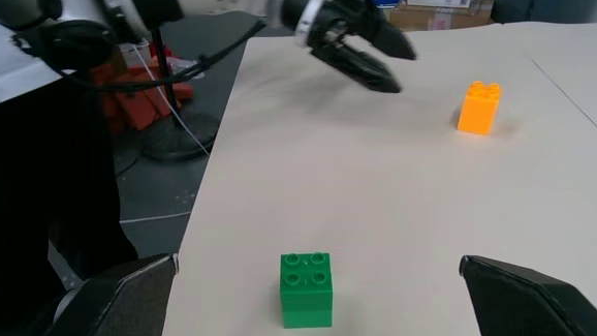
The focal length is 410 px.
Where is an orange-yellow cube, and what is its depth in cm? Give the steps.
Location: (479, 108)
Edges: (472, 133), (485, 84)
Apparent span = sqrt((485 - 472)^2 + (133 - 84)^2) = 51 px
Real span: about 4.8 cm
Distance = focal length * real span / apparent span = 410 * 4.8 / 51 = 38.6 cm
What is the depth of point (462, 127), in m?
0.414
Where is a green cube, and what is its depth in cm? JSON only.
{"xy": [307, 288], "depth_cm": 23.0}
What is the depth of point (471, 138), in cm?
40.9
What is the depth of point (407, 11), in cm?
101.8
